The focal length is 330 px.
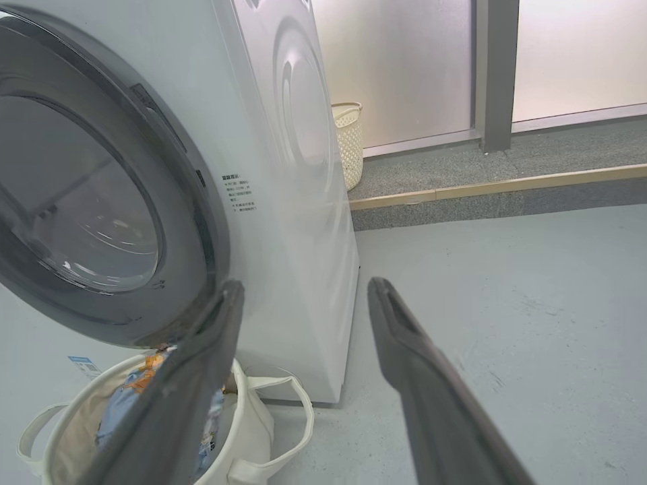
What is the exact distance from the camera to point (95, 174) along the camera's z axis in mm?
441

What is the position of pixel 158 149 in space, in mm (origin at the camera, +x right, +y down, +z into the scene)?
(-173, -97, 334)

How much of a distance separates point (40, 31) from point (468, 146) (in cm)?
125.4

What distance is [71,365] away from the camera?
2.970 feet

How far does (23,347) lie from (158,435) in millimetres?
1415

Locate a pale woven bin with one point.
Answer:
(348,141)

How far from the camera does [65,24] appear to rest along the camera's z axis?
307 mm

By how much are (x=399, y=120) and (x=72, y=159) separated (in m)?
1.102

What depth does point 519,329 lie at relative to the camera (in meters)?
0.698

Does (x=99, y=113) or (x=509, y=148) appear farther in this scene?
(x=509, y=148)

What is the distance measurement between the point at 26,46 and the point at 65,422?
515 mm

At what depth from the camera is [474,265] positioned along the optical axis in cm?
89.1

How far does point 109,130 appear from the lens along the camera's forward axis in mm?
340

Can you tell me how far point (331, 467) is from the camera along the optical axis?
54.4 centimetres

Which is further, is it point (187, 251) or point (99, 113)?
point (187, 251)

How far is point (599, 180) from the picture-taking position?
932 mm

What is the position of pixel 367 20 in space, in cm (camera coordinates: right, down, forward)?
(14.2, -72.9, 108.6)

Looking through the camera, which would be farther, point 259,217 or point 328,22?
point 328,22
